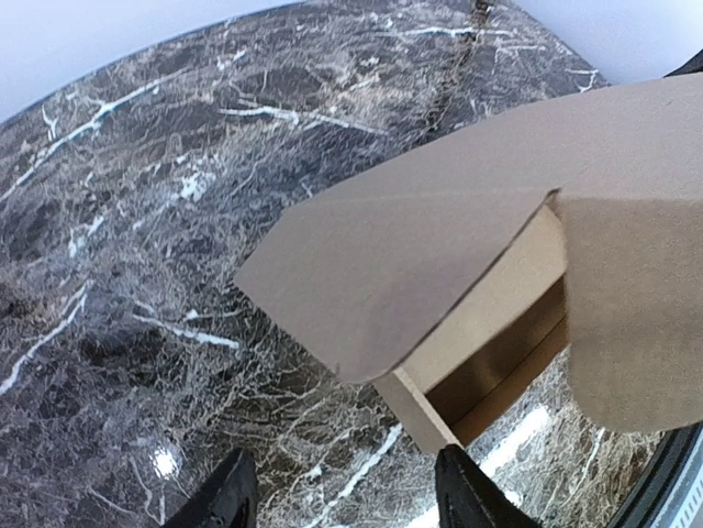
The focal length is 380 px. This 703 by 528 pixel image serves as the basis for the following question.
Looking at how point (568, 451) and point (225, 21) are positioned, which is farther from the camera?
point (225, 21)

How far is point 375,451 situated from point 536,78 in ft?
1.718

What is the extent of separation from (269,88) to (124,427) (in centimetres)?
33.8

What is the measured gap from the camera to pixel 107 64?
1.179 ft

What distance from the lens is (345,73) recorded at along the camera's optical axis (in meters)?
0.386

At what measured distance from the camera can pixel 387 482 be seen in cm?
22.7

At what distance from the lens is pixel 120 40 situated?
1.181 feet

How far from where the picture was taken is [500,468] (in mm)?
239

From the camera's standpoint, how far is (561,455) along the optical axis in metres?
0.246

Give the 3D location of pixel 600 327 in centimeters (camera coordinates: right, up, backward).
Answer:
(5.2, -1.2, -6.3)

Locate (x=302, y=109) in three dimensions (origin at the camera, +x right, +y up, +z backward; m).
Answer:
(-0.039, 0.155, -0.352)

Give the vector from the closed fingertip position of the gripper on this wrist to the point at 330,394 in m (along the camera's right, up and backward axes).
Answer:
(-0.011, -0.034, -0.156)

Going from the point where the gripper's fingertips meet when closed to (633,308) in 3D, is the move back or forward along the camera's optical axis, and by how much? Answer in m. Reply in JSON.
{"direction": "back", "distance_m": 0.038}

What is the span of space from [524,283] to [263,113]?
0.291 m

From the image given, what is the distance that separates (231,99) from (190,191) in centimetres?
11.8

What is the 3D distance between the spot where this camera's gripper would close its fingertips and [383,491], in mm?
167

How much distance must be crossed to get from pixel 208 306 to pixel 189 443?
9.9cm

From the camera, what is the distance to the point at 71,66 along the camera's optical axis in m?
0.341

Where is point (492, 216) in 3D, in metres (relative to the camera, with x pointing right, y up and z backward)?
(0.035, 0.011, -0.082)

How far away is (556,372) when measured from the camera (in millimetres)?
275

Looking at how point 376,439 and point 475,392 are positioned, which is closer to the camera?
point 376,439

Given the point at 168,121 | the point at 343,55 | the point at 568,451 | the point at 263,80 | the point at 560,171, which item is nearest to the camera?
the point at 560,171

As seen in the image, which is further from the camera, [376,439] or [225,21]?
[225,21]

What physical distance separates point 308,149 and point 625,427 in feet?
1.045

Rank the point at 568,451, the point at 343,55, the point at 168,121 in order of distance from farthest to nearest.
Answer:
the point at 343,55, the point at 168,121, the point at 568,451

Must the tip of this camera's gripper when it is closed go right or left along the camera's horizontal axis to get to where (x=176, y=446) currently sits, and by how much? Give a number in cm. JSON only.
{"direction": "left", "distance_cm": 11.4}

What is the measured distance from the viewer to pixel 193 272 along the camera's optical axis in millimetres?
269
